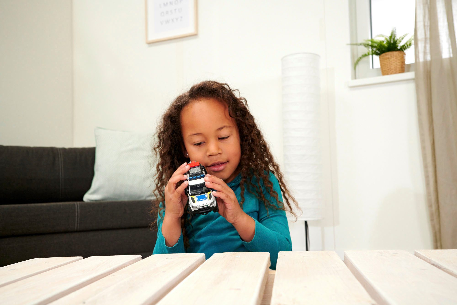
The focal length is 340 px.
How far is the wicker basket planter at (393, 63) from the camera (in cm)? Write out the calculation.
Edges: (379, 63), (405, 63)
Physical size ≈ 14.7 cm
Size in the image = 405 - 379 = 26 px
Distance = focal length · physical size / size in the image = 340 · 14.7 / 26 = 192.2 cm
